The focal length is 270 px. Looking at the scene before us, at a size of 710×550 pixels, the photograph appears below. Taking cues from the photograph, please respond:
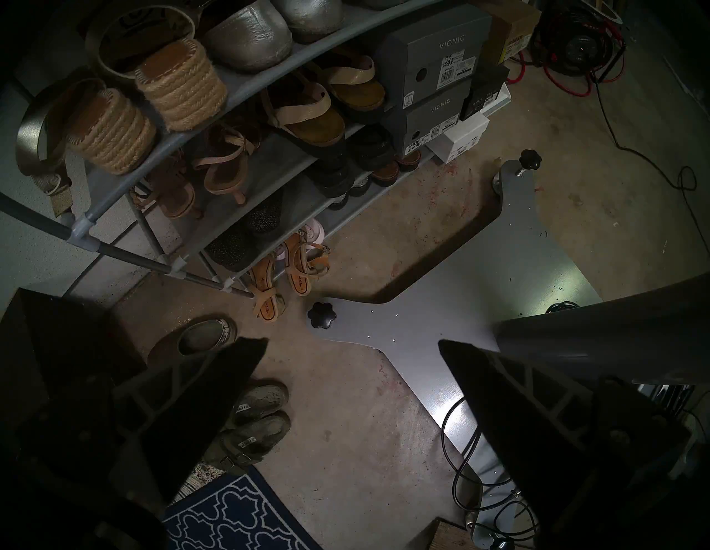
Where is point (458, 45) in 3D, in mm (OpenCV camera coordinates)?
(156, -335, 343)

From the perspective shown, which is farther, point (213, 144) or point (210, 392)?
point (213, 144)

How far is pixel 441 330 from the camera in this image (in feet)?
2.02

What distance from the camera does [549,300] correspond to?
24.51 inches

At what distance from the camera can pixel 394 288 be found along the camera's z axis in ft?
2.38

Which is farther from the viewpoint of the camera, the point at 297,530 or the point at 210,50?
the point at 297,530

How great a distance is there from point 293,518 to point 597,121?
165.3 cm

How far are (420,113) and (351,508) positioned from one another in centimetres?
90.4

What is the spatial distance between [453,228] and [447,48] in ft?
1.60

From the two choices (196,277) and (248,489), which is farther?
(248,489)

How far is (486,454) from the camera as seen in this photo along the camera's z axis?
1.783 ft

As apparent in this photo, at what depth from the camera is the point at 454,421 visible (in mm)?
567

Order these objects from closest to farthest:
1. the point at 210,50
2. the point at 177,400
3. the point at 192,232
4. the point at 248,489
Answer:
the point at 177,400 < the point at 210,50 < the point at 192,232 < the point at 248,489

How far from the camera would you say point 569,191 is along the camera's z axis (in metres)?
0.76

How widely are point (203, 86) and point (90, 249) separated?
0.683 ft

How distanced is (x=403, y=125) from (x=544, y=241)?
0.48m

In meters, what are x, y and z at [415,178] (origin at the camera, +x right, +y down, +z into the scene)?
(0.188, -0.286, 0.796)

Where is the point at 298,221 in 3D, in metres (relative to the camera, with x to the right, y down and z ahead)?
(-0.112, -0.107, 0.549)

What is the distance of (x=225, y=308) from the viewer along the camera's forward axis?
73.5 centimetres

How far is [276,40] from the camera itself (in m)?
0.22

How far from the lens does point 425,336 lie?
61.4 centimetres

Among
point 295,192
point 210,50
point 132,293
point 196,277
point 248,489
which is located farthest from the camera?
point 132,293

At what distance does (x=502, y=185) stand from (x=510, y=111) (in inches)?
15.02
